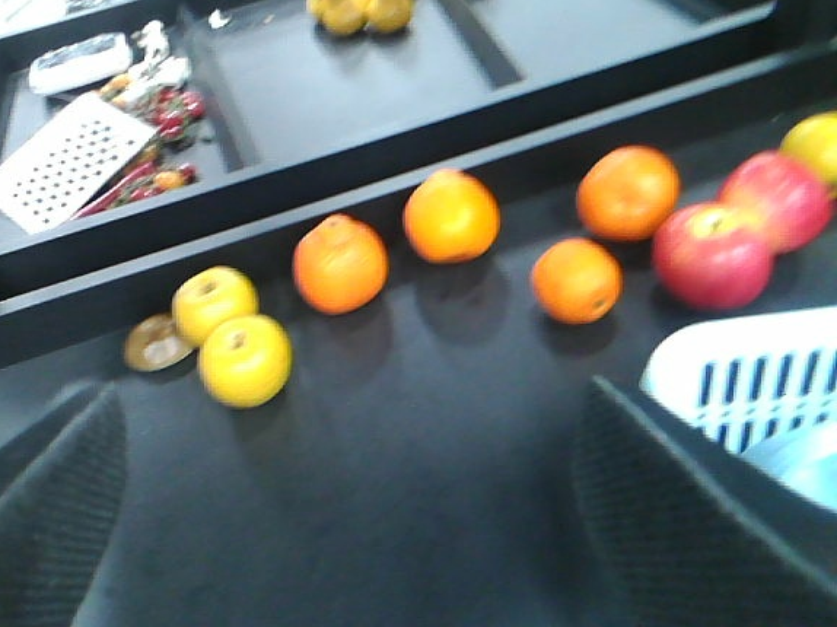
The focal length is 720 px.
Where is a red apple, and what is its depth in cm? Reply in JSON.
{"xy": [712, 260], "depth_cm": 62.0}
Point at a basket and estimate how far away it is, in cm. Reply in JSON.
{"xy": [747, 379], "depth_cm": 48.5}
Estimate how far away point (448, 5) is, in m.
1.225
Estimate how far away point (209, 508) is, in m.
0.611
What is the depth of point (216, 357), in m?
0.654
